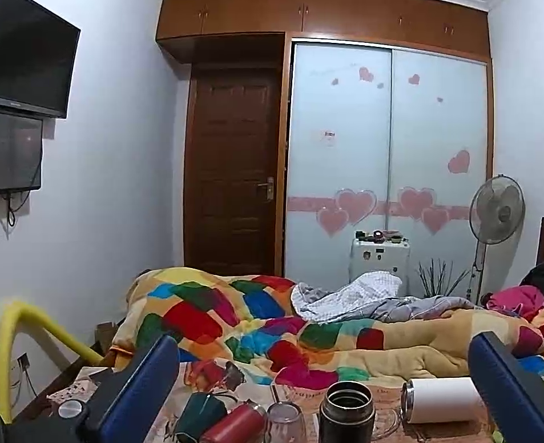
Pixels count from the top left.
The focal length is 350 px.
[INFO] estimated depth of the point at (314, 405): 0.712m
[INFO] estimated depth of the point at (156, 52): 2.412m
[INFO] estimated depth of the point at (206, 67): 2.993m
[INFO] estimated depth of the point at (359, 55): 2.270m
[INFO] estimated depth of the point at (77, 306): 1.643m
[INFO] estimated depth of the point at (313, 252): 2.461m
